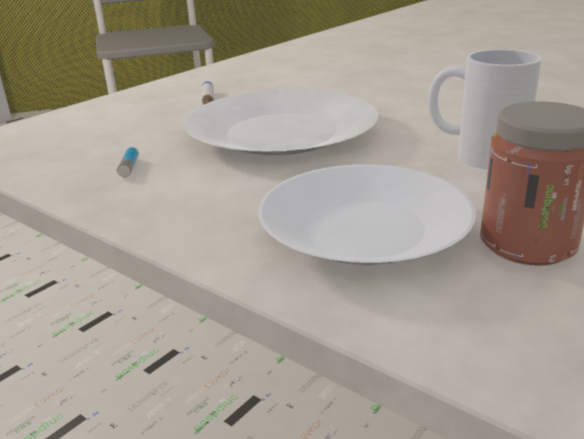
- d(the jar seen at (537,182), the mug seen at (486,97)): 18.5 centimeters
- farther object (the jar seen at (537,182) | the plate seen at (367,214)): The plate
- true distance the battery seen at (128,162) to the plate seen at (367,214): 26.0 centimeters
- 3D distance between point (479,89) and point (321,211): 19.6 centimeters
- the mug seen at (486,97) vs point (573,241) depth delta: 13.7 centimeters
